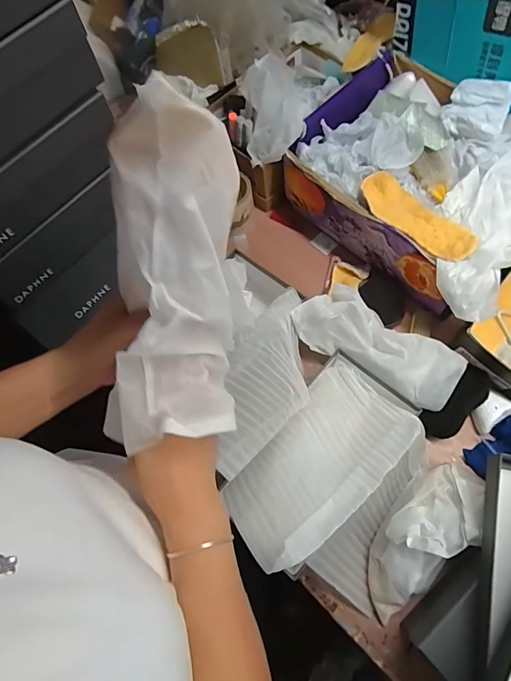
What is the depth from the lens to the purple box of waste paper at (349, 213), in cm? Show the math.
Opposite edges: (382, 54), (440, 316)
Physical size across the view ≈ 47.9 cm
Size in the image = √((440 − 382)² + (316 − 54)²) = 268 px
Focal length ≈ 400 px
Distance from the camera = focal length × physical size / size in the image = 400 × 47.9 / 268 = 71.5 cm
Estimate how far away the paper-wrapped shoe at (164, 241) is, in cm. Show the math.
Opposite edges: (157, 73), (149, 448)
Physical size across the view ≈ 27.5 cm
Size in the image = √((157 − 149)² + (448 − 73)²) = 375 px
Distance from the camera = focal length × physical size / size in the image = 400 × 27.5 / 375 = 29.3 cm
